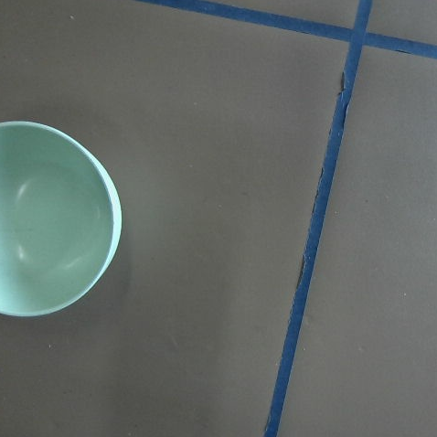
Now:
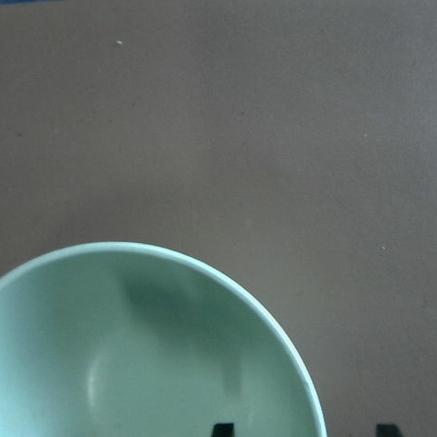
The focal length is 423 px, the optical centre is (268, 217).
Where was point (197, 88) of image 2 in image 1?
[110, 54]
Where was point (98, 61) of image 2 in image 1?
[57, 25]
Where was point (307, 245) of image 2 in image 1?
[151, 155]
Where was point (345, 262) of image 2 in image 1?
[169, 169]
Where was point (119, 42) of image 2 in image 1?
[71, 17]
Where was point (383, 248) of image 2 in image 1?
[190, 166]
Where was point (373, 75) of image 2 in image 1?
[206, 71]
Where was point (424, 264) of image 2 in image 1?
[209, 179]
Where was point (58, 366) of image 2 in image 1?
[3, 185]
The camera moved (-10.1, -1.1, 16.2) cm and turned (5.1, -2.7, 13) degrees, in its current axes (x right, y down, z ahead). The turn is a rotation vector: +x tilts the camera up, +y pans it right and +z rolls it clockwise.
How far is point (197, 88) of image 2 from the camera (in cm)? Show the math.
Same point in image 1: (110, 54)
Lens distortion: small
Corrected for the turn = (110, 54) rotated by (-5.1, 2.7, -13) degrees = (109, 133)
Shift in x = 109 - 197 = -88 px
Pixels from centre = 109 - 268 = -159 px
Depth = (focal length × move right - pixels from centre × move ahead) / shift = (423 × (-10.1) - (-159) × 16.2) / (-88) = (-4272.3 - (-2575.8)) / (-88) = -1696.5 / (-88) = 19.3 cm
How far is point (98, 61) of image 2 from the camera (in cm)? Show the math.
Same point in image 1: (57, 25)
Lens distortion: small
Corrected for the turn = (57, 25) rotated by (-5.1, 2.7, -13) degrees = (56, 119)
Shift in y = 119 - 61 = 58 px
Pixels from centre = 119 - 217 = -98 px
Depth = (focal length × move down - pixels from centre × move ahead) / shift = (423 × (-1.1) - (-98) × 16.2) / 58 = (-465.3 - (-1587.6)) / 58 = 1122.3 / 58 = 19.3 cm
